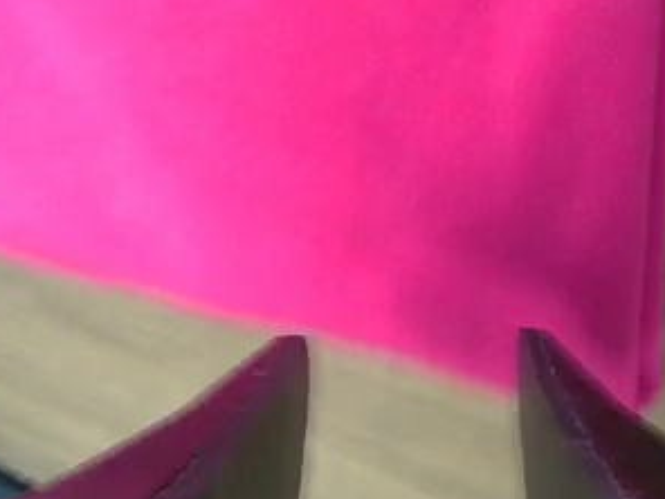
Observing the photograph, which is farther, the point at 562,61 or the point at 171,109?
the point at 171,109

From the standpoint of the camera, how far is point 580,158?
0.142 metres

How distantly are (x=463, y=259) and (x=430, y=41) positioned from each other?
0.142ft

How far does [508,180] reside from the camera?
153mm

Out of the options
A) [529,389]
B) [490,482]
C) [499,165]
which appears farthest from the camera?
[490,482]

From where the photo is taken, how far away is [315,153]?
0.580 feet

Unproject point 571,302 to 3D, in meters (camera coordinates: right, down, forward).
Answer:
(0.044, 0.010, 0.158)

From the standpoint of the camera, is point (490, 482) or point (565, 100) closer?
point (565, 100)

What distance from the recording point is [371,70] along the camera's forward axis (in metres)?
0.158

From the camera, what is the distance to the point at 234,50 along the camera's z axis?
17.5 cm

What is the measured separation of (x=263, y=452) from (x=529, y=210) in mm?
70

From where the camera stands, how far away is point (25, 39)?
0.209 metres

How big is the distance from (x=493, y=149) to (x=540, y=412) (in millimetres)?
57

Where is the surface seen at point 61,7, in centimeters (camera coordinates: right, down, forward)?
(-5.7, -5.2, 19.7)

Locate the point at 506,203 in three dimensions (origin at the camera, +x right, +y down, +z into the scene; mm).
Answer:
(31, -8, 156)

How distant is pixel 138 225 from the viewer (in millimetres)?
221

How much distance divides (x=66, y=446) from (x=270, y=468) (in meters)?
0.247

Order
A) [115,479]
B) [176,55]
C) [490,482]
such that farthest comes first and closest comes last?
[490,482] > [176,55] > [115,479]

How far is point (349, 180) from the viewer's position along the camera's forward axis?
0.576ft

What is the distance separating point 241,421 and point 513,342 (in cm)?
8.1

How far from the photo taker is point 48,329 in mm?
292

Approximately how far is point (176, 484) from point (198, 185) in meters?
0.121
